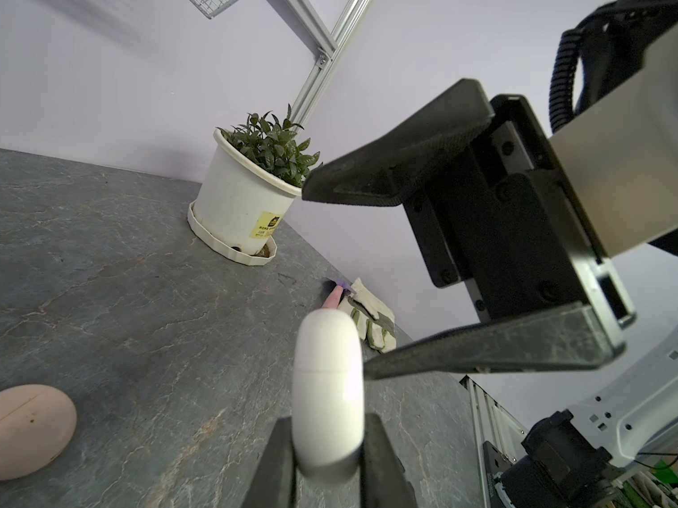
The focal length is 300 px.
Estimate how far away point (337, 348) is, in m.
0.09
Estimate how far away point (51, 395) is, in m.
0.19
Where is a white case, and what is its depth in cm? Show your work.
Position in the image: (328, 371)
Edges: (291, 395), (364, 395)
Span in the image = 364 - 291 = 73 px
True span: about 2.0 cm
Distance = focal length * true span / span in the image = 300 * 2.0 / 73 = 8.2 cm
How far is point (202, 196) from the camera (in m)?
0.48
